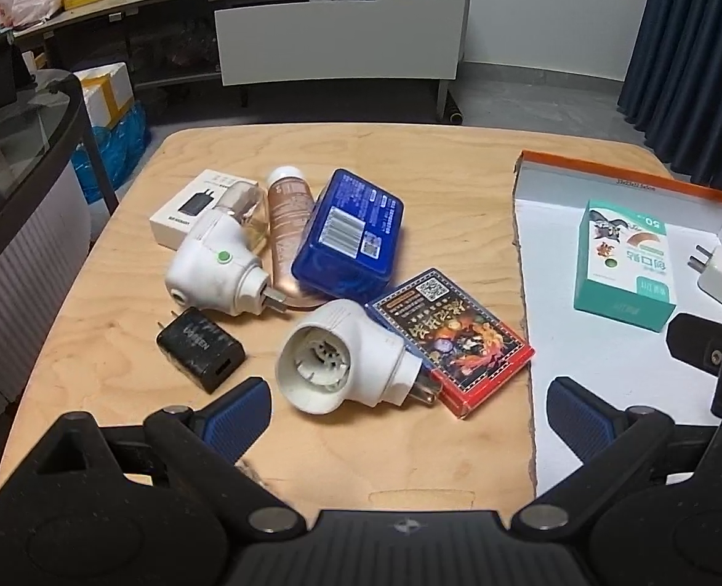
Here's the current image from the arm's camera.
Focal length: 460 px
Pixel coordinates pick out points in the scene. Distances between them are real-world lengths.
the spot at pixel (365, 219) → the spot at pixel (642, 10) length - 67 inches
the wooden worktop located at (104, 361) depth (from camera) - 11 inches
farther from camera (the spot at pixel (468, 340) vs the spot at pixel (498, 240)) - the spot at pixel (498, 240)
